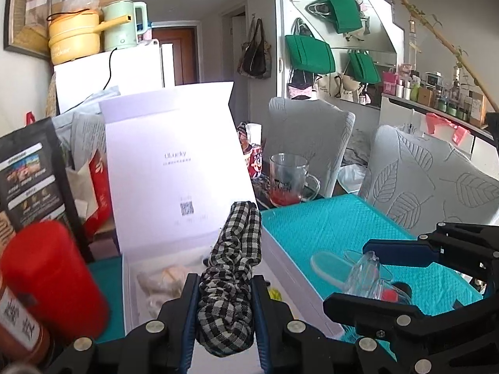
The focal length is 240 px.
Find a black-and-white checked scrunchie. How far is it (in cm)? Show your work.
Position in the image: (230, 267)
Edge pixels: (200, 276), (250, 280)
Apparent size = √((250 - 200)² + (280 - 276)²) = 50 px
True size ≈ 2.4 cm
Depth = focal length × true size / apparent size = 240 × 2.4 / 50 = 11.5 cm
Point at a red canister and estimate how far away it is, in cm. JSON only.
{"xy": [56, 279], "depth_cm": 20.2}
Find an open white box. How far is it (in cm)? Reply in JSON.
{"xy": [294, 267], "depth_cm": 29.8}
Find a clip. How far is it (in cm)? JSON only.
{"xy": [361, 271], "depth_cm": 13.1}
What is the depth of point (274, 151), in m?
0.997
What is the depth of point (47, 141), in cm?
27.0
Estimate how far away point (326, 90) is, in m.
1.875
